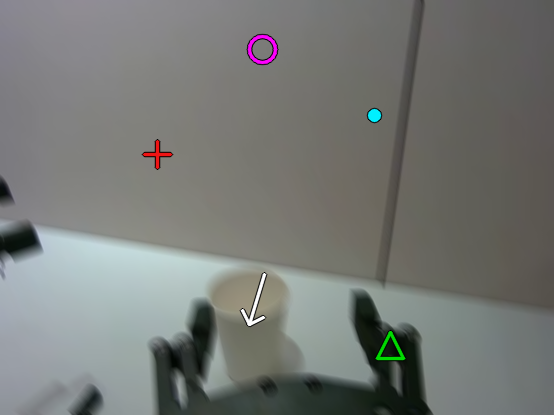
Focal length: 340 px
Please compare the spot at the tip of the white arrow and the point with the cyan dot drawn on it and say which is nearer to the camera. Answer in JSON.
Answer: {"estimate": "spot at the tip of the white arrow"}
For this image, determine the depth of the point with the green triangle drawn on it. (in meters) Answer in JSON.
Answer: {"estimate_m": 0.135}
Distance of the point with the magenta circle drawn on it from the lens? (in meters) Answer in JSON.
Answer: {"estimate_m": 0.460}
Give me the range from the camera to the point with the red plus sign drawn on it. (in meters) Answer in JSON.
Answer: {"estimate_m": 0.576}
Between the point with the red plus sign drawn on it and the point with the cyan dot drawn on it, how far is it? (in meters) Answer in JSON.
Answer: {"estimate_m": 0.354}
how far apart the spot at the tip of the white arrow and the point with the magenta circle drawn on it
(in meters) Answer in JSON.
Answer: {"estimate_m": 0.355}
